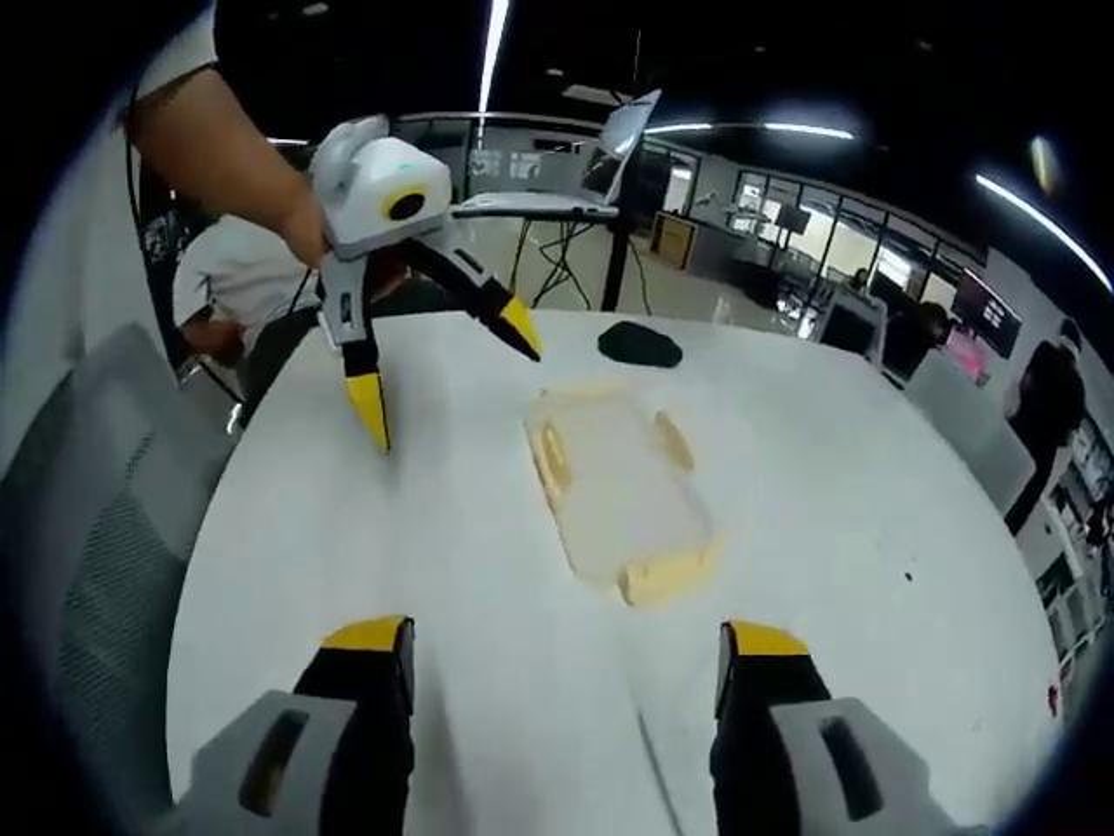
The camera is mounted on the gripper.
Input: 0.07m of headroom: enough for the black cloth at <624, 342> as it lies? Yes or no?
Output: Yes.
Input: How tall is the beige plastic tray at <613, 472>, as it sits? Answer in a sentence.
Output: The beige plastic tray at <613, 472> stands 0.029m high.
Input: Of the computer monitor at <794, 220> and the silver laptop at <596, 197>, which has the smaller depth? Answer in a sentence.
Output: Checking the computer monitor at <794, 220> against the silver laptop at <596, 197>, the one with less depth is the silver laptop.
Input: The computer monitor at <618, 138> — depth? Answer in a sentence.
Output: In this image, the depth of the computer monitor at <618, 138> is roughly 0.499m.
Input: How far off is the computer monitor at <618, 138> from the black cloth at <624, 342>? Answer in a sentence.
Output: The Euclidean distance from the black cloth at <624, 342> to the computer monitor at <618, 138> measures 0.467m.
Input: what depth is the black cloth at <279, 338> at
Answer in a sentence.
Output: The z-distance from the camera to the black cloth at <279, 338> is 0.593m.
